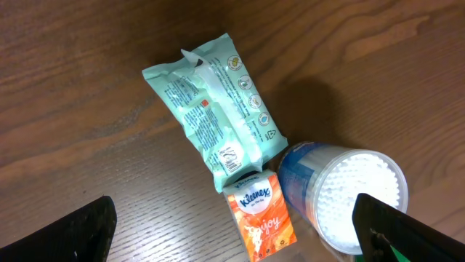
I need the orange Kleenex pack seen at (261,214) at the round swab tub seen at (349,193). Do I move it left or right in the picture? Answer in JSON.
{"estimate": "right"}
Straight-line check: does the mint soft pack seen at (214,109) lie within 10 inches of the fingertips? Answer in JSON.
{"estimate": true}
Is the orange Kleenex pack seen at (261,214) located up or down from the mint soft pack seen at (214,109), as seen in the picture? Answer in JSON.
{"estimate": "down"}
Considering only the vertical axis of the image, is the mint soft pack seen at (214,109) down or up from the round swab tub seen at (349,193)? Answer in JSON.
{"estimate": "up"}
